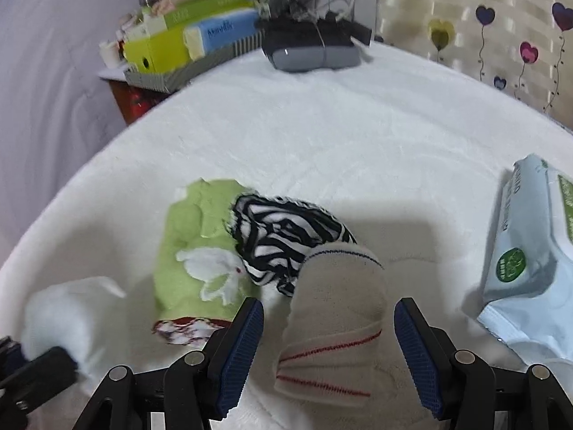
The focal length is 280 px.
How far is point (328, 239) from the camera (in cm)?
15.2
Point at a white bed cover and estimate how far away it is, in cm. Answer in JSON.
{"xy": [398, 143], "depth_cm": 24.4}
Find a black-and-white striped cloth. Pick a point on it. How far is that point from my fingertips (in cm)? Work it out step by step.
Where the fingertips would meet: pixel (328, 310), depth ~ 12.9 cm
Black-and-white striped cloth: pixel (274, 232), depth ~ 15.1 cm
Ahead = object depth - fingertip depth = 15.1 - 12.9 = 2.2 cm
Right of the fingertips ~ -2.9 cm
Down from the fingertips ~ -3.8 cm
Total distance = sqrt(ahead**2 + right**2 + down**2) = sqrt(2.2**2 + (-2.9)**2 + (-3.8)**2) = 5.3 cm
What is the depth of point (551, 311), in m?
0.098
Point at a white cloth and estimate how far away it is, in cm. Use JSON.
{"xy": [339, 304], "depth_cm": 11.3}
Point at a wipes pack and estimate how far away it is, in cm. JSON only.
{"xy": [552, 286], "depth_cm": 9.7}
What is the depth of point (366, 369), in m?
0.103
